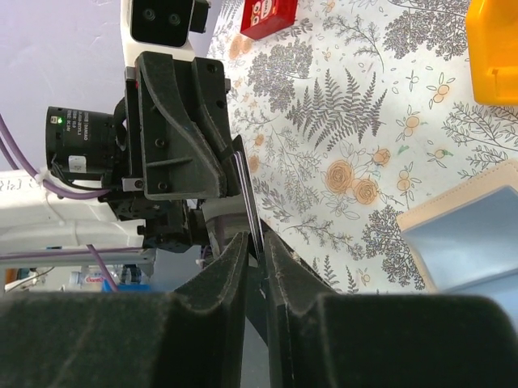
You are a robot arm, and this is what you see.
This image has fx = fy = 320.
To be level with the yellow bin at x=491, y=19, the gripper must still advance 13.3 cm.
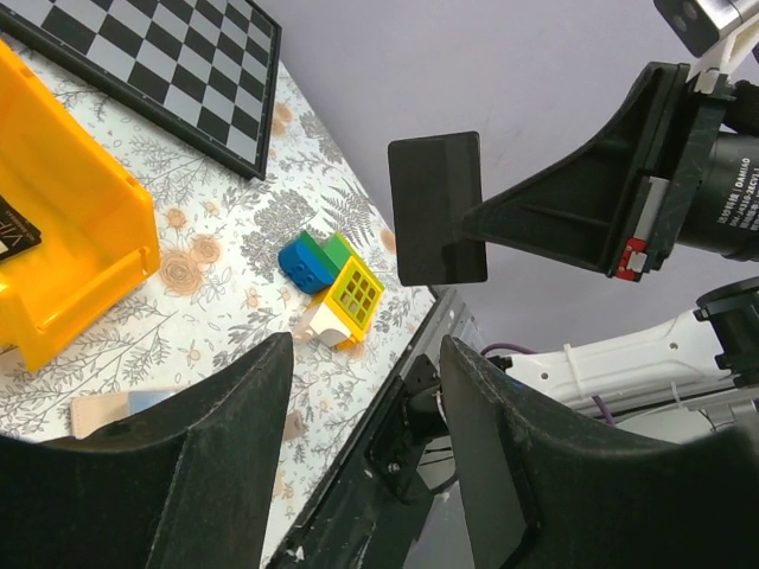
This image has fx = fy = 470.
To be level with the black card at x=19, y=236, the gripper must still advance 14.9 cm.
